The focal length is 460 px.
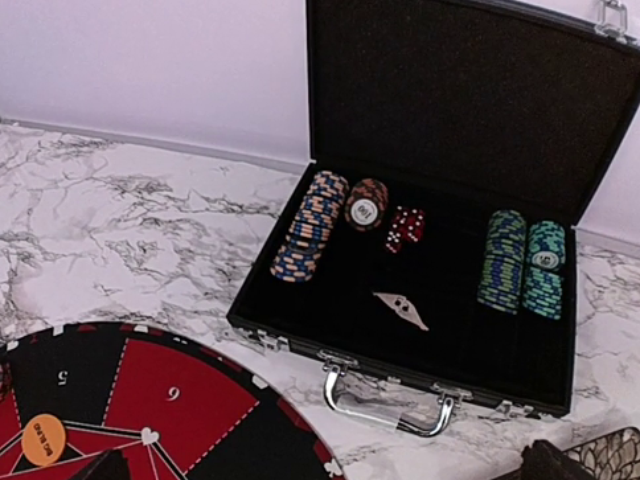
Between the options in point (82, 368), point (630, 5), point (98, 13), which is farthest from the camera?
point (98, 13)

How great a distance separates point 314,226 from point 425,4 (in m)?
0.224

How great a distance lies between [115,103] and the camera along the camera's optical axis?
57.1cm

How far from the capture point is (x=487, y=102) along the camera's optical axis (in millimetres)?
377

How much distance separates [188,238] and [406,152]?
24.5 centimetres

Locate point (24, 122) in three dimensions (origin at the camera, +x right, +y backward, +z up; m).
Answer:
(-0.505, -0.652, 0.203)

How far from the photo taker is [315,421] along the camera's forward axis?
351 mm

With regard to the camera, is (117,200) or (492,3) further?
(117,200)

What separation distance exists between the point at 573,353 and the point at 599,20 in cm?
28.2

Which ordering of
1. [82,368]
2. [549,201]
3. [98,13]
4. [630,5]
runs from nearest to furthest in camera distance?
[630,5], [82,368], [549,201], [98,13]

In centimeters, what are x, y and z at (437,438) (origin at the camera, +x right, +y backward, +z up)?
(9.5, -33.7, -16.0)

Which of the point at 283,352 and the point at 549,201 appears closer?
the point at 283,352

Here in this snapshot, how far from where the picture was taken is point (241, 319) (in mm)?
375

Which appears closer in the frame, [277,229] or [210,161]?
[277,229]

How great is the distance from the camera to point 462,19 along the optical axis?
0.328 meters

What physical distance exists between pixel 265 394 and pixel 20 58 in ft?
2.008

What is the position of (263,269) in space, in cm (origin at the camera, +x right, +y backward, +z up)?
(-5.1, -41.2, -2.6)

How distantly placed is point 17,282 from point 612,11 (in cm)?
64.8

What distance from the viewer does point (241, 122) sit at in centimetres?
53.1

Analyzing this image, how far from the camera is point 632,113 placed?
321mm

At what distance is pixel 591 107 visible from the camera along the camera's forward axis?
340 mm

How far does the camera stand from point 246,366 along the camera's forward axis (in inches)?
15.05

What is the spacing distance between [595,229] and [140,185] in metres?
0.552
